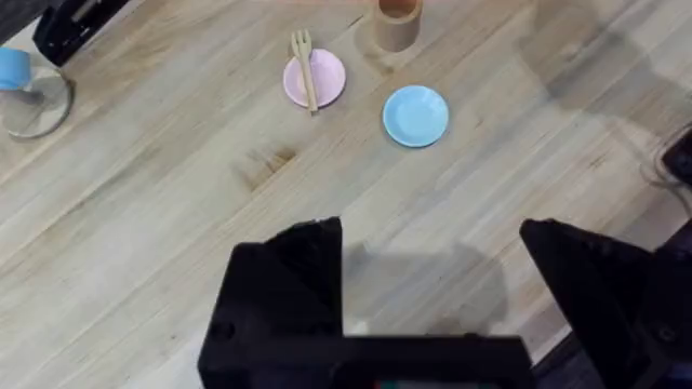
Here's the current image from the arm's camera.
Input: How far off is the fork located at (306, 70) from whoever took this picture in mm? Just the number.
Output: 501
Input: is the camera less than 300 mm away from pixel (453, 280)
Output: No.
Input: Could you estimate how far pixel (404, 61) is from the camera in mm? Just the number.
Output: 503
